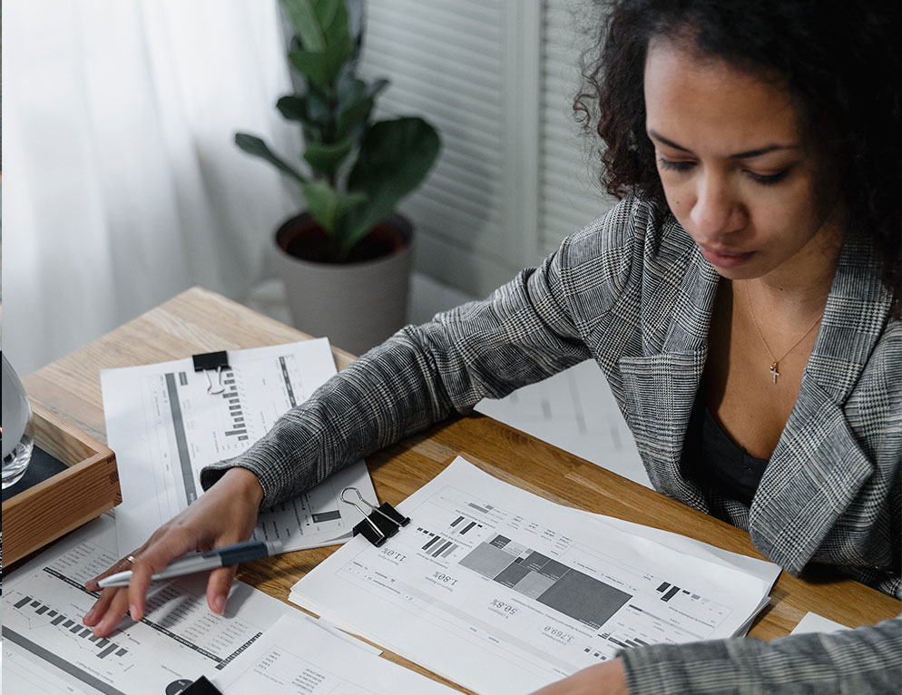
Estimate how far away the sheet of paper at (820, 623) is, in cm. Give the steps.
Edge pixels: (792, 630), (850, 628)
Physical size ≈ 5.4 cm
Size in pixels = √((850 - 792)² + (630 - 628)²) = 58 px
Focal length ≈ 1050 px
Depth = focal length · physical size / size in pixels = 1050 · 5.4 / 58 = 97.8 cm
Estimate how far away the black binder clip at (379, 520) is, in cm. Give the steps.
Edge pixels: (341, 492), (407, 525)
Physical size ≈ 7.7 cm
Size in pixels = √((407 - 341)² + (525 - 492)²) = 74 px
Depth = focal length · physical size / size in pixels = 1050 · 7.7 / 74 = 109.3 cm
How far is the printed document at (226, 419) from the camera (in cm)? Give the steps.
Edge pixels: (117, 471), (368, 471)
Physical size ≈ 29.8 cm
Size in pixels = 368 - 117 = 251 px
Depth = focal length · physical size / size in pixels = 1050 · 29.8 / 251 = 124.7 cm
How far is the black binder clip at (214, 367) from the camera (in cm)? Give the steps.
Edge pixels: (212, 351), (212, 394)
Physical size ≈ 5.5 cm
Size in pixels = 394 - 351 = 43 px
Depth = focal length · physical size / size in pixels = 1050 · 5.5 / 43 = 134.3 cm
